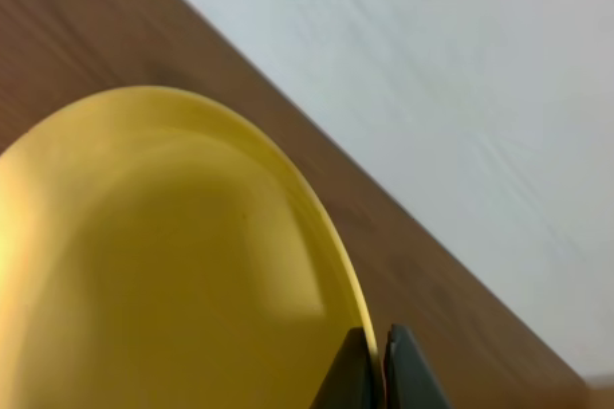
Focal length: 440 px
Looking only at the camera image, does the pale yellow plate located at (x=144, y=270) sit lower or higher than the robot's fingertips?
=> higher
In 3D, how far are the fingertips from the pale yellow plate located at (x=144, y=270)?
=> ~8.2 cm
